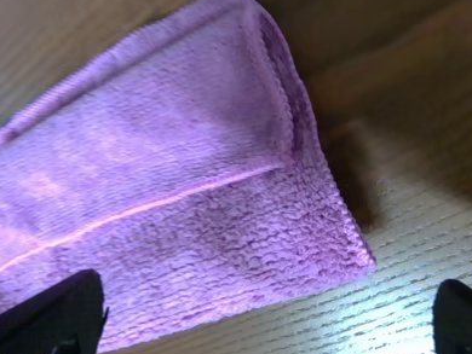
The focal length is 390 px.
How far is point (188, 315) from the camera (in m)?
0.168
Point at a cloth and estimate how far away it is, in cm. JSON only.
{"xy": [151, 180], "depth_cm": 16.4}
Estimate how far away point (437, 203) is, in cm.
13.1
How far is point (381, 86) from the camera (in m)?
0.134
